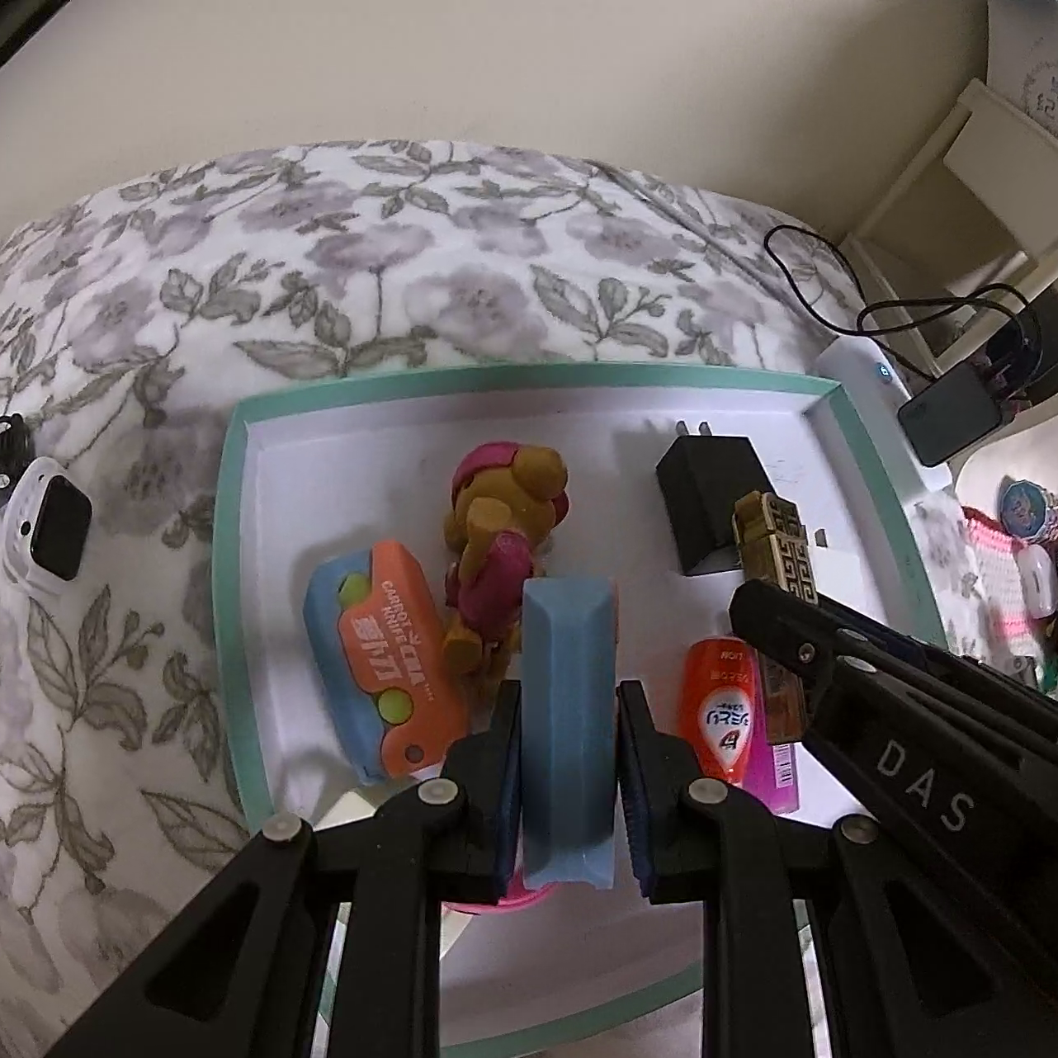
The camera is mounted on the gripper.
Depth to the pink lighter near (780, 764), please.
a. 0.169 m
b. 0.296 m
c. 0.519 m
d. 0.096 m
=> a
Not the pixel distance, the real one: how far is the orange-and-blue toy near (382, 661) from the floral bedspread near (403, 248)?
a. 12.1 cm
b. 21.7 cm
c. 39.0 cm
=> b
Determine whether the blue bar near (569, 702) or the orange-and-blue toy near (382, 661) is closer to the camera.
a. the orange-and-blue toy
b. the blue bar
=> b
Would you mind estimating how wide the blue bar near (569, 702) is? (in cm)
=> 1.8 cm.
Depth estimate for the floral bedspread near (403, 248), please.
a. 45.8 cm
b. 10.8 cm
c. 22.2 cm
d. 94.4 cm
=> c
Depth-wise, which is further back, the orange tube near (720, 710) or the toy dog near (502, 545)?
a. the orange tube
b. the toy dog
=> a
